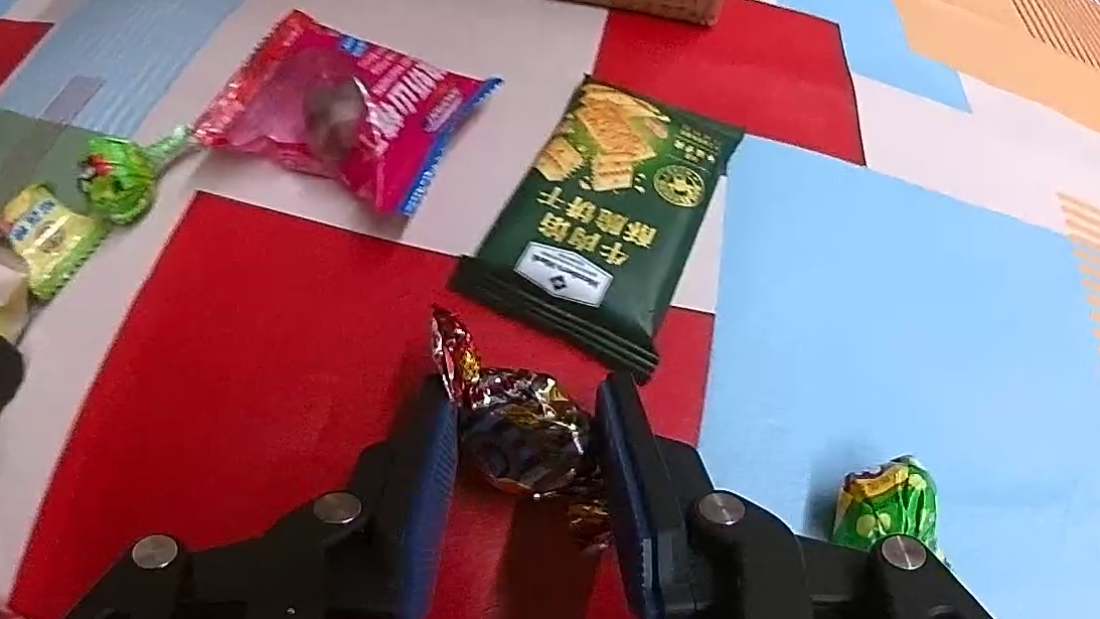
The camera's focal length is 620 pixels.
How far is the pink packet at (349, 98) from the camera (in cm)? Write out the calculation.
Physical size ≈ 3.9 cm
Endpoints: (320, 175), (370, 43)
Size in the image = √((370 − 320)² + (175 − 43)²) = 141 px
Distance = focal length × physical size / size in the image = 620 × 3.9 / 141 = 17.1 cm
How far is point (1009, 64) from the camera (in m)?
0.230
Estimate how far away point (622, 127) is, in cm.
17.2
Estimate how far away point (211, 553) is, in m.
0.066
